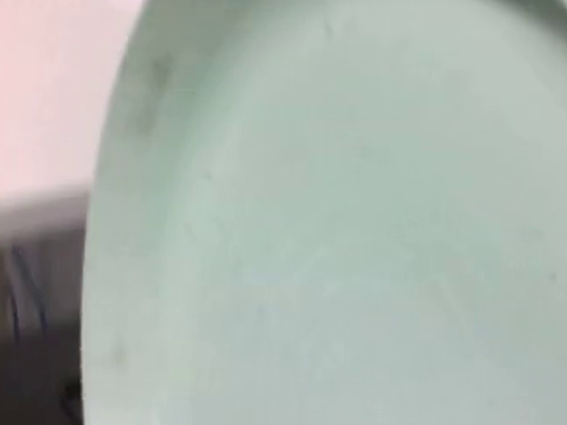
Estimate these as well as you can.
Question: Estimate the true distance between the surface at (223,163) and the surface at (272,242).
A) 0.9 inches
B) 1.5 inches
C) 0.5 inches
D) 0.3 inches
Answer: A) 0.9 inches

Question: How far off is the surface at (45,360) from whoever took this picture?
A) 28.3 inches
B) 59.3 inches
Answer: A) 28.3 inches

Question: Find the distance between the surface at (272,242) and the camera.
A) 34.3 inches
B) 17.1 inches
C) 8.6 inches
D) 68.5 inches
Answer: C) 8.6 inches

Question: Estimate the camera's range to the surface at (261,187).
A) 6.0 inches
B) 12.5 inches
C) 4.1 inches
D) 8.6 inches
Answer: D) 8.6 inches

